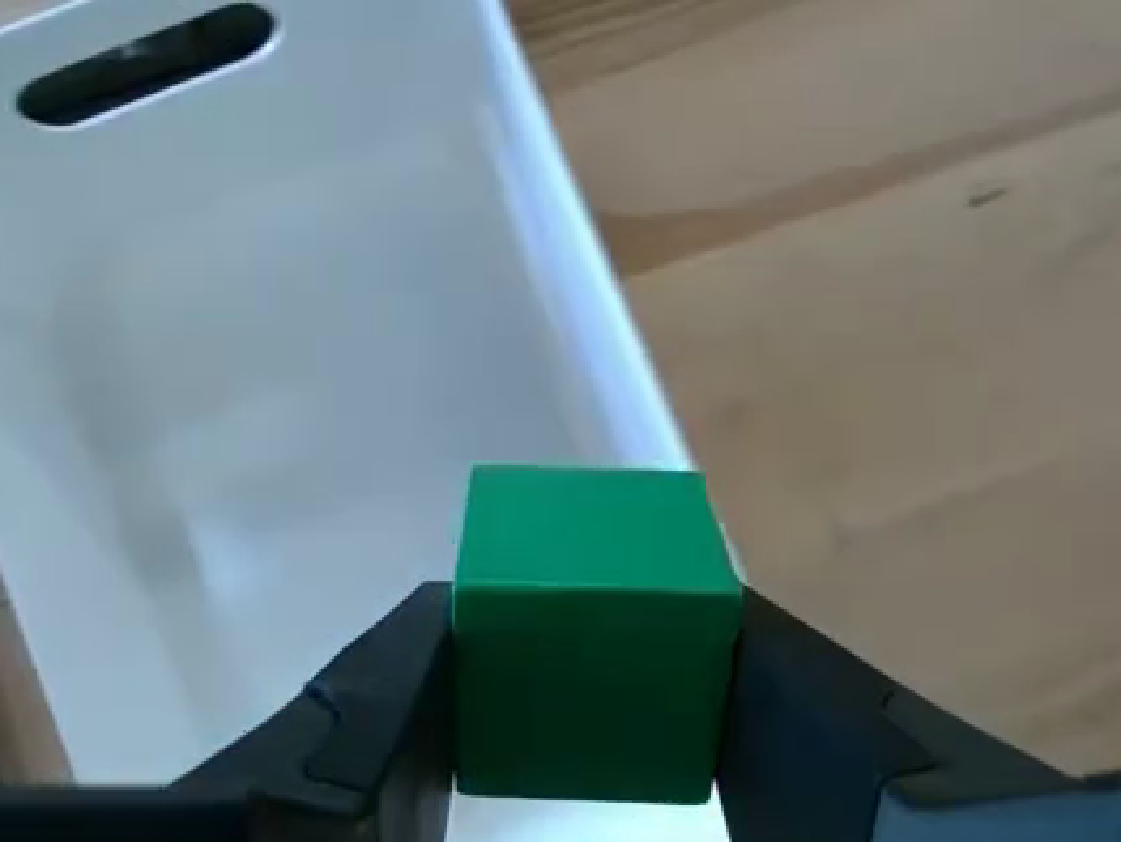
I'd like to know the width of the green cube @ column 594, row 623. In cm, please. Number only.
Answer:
3.0
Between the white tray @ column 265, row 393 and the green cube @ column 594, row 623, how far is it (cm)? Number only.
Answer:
16.9
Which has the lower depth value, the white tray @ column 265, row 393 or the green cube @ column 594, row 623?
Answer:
green cube
